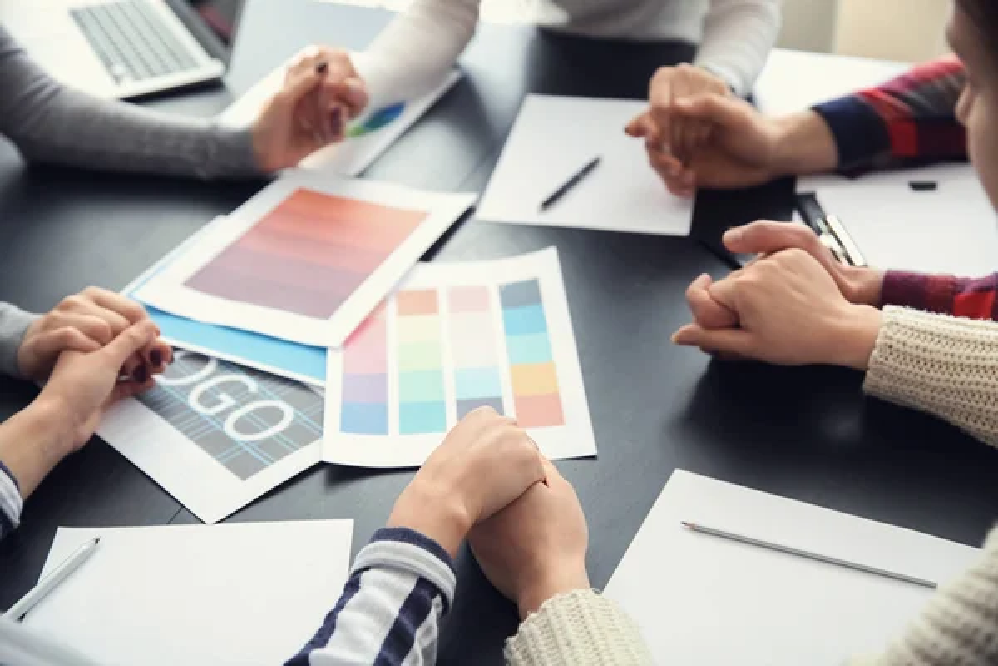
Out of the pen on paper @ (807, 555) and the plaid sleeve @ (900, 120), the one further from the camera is the plaid sleeve.
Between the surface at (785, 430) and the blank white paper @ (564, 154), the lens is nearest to the surface at (785, 430).
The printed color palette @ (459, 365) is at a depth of one hundred nineteen centimetres.
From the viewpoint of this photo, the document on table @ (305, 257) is one hundred twenty-nine centimetres away.
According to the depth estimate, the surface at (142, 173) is one hundred forty-two centimetres from the camera.
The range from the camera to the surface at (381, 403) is one hundred fifteen centimetres.
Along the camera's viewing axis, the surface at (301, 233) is one hundred thirty-two centimetres out.
